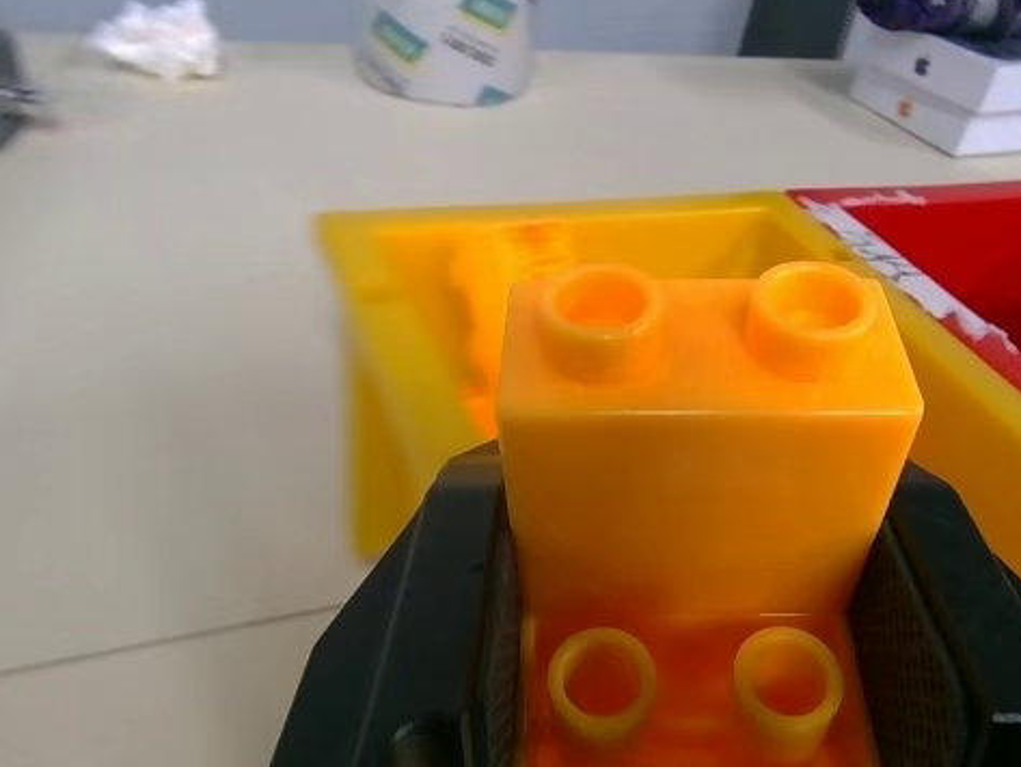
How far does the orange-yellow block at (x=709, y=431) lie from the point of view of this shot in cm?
7.0 cm
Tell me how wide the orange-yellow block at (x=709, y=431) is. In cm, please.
3.4 cm
